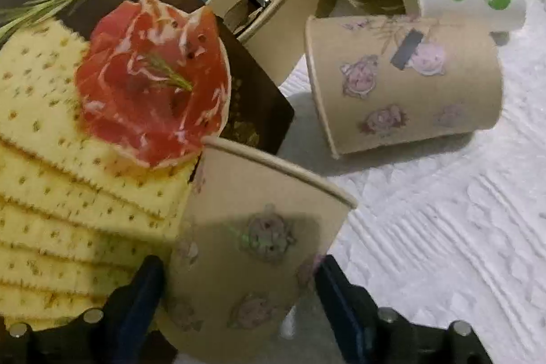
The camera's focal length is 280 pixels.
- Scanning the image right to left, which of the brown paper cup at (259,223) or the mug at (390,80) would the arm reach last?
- the brown paper cup
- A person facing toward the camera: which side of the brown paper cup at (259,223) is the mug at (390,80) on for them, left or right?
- left
